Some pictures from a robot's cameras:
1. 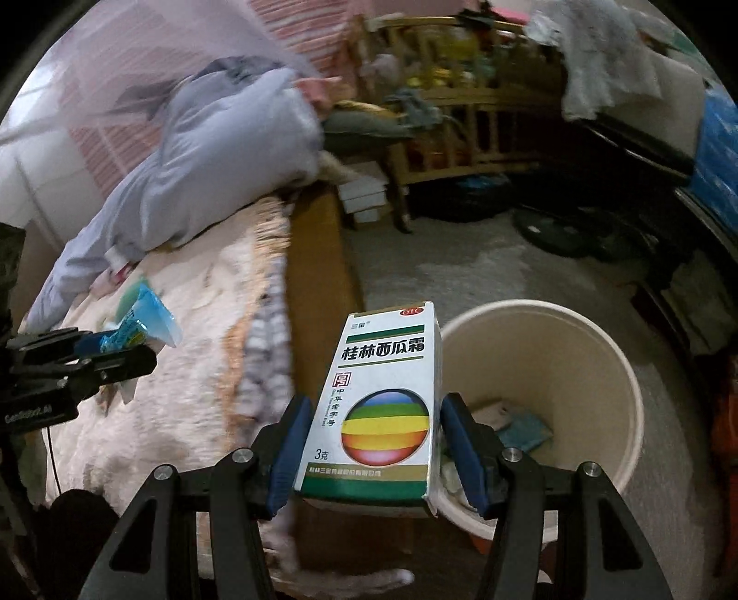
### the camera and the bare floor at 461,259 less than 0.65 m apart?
no

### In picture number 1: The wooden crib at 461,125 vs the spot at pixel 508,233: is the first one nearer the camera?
yes

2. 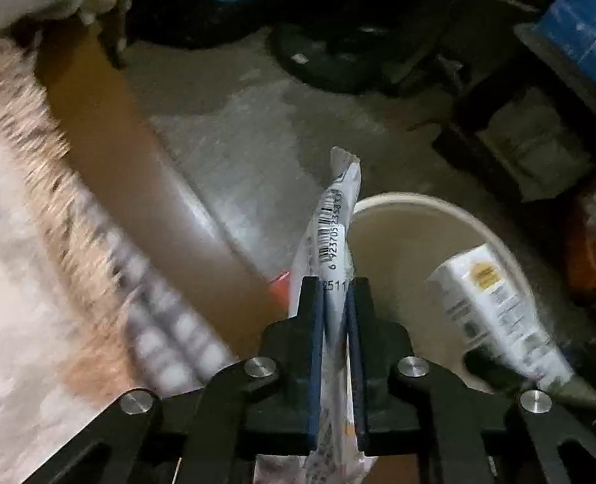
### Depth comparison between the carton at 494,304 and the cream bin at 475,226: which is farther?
the cream bin

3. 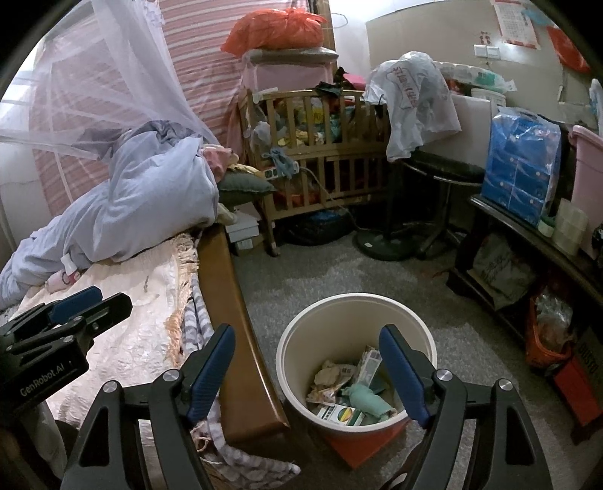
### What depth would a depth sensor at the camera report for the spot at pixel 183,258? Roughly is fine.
around 0.42 m

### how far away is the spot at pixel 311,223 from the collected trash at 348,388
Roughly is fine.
around 0.89 m

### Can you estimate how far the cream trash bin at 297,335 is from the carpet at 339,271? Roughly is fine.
around 0.70 m

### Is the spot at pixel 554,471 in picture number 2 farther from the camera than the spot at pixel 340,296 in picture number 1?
no

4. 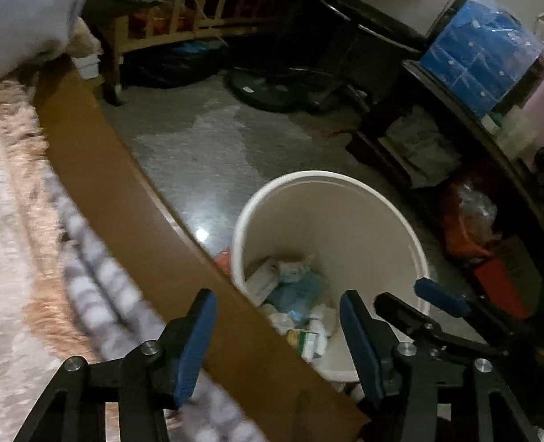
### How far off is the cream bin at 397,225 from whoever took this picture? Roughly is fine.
around 0.36 m

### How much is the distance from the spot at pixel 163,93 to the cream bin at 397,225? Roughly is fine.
around 0.92 m

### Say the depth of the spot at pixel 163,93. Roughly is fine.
around 0.89 m

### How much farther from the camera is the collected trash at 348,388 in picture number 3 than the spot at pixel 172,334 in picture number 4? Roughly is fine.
0.35 m

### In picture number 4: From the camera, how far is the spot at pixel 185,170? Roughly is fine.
around 0.75 m

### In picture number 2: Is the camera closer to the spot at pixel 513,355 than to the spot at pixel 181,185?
yes

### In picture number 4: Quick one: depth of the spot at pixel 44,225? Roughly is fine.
around 0.12 m

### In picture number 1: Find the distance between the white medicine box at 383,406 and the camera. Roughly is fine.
around 0.10 m

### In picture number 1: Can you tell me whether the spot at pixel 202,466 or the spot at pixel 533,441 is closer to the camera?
the spot at pixel 202,466

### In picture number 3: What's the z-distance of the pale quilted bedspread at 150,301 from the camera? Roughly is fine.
around 0.35 m

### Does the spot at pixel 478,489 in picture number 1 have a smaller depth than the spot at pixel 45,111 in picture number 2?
yes

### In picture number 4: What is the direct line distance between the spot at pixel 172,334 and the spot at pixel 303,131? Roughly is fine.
around 0.99 m

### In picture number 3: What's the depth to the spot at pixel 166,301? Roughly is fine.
around 0.35 m

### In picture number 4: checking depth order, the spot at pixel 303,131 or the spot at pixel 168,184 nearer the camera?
the spot at pixel 168,184

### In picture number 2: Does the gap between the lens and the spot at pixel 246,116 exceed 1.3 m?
no

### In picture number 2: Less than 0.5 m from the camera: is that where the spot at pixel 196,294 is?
yes

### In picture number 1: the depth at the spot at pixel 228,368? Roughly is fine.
around 0.21 m

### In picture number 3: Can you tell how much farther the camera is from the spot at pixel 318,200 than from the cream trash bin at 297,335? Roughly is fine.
around 0.75 m

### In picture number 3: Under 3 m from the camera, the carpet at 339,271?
yes

